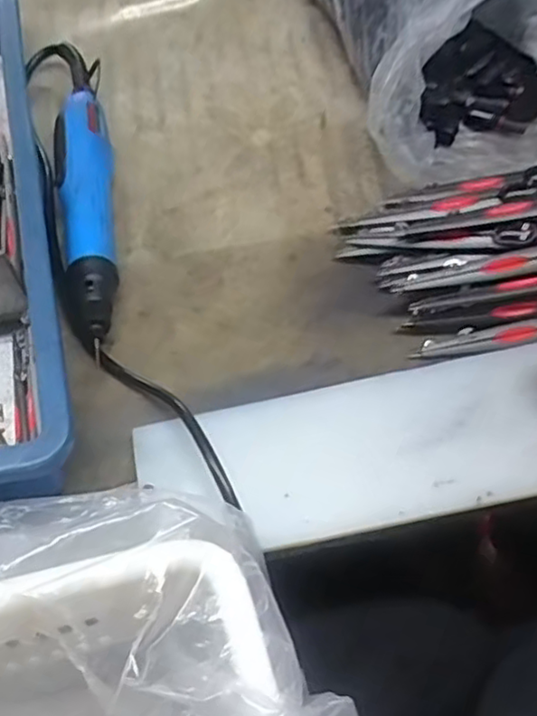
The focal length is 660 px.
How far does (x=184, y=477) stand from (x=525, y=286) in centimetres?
23.9

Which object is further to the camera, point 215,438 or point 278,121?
point 278,121

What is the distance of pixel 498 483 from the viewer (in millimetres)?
390

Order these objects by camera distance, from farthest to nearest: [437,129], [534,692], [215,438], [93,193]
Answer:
[437,129]
[93,193]
[215,438]
[534,692]

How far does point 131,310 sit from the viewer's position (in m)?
0.46

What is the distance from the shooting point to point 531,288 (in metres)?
0.45

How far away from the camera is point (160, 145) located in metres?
0.56

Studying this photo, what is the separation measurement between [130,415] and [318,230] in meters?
0.20

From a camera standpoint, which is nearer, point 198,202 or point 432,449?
point 432,449

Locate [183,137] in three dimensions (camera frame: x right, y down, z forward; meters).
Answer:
(-0.072, -0.163, 0.565)

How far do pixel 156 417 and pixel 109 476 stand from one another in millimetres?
47

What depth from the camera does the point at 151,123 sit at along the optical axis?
56.9cm

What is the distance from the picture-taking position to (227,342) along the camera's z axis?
0.45 m

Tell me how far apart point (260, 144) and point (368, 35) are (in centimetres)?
10.9

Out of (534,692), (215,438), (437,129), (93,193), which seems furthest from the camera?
(437,129)

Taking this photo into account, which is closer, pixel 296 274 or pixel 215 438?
pixel 215 438

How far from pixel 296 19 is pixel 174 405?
40.0cm

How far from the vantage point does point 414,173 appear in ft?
1.70

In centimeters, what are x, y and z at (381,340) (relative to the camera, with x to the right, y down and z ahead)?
(7.0, -0.6, 45.8)

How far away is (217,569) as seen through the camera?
0.26m

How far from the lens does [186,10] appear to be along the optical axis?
634mm

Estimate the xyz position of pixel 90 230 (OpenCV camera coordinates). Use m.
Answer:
(-0.121, -0.080, 0.456)

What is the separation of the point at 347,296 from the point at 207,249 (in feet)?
0.34
